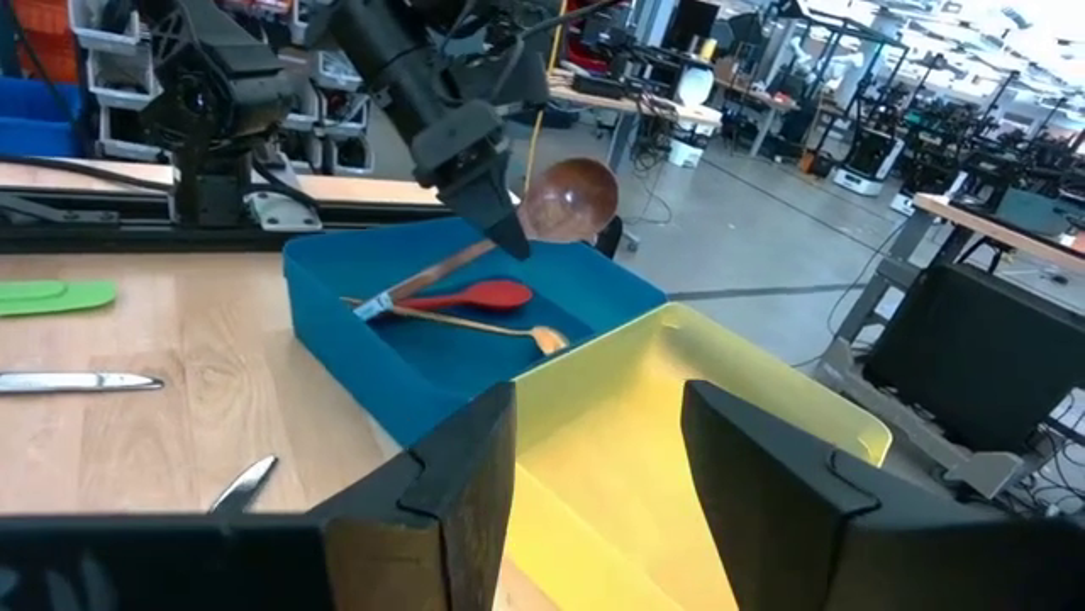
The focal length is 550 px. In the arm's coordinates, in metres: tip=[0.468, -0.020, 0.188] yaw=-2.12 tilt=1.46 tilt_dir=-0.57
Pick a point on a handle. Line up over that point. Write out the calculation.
Handle: at (400, 311)
Spot straight below the gripper: below the image
Offset right in the image ≈ -0.095 m
Offset up in the image ≈ 0.303 m
Image right, in the arm's axes = (cos(yaw), sin(yaw)) = (cos(-2.12), sin(-2.12)) = (-0.522, -0.853)
Image up, in the arm's axes = (-sin(yaw), cos(yaw)) = (0.853, -0.522)
Move = offset right × image right + offset up × image up = -0.095 × (-0.522, -0.853) + 0.303 × (0.853, -0.522) = (0.308, -0.077) m
Target = tip + move = (0.468, -0.020) + (0.308, -0.077) = (0.776, -0.097) m
Length of the move = √(0.308² + (-0.077)²) = 0.317 m
Lined up already (within 0.02 m)? 0.317 ≥ 0.02, so no
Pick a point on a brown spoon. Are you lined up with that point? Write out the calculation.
Brown spoon: at (567, 209)
Spot straight below the gripper: below the image
Offset right in the image ≈ 0.015 m
Offset up in the image ≈ 0.296 m
Image right, in the arm's axes = (cos(yaw), sin(yaw)) = (cos(-2.12), sin(-2.12)) = (-0.522, -0.853)
Image up, in the arm's axes = (-sin(yaw), cos(yaw)) = (0.853, -0.522)
Move = offset right × image right + offset up × image up = 0.015 × (-0.522, -0.853) + 0.296 × (0.853, -0.522) = (0.245, -0.167) m
Target = tip + move = (0.468, -0.020) + (0.245, -0.167) = (0.713, -0.187) m
Length of the move = √(0.245² + (-0.167)²) = 0.297 m
Lined up (within 0.02 m)? 0.297 ≥ 0.02, so no
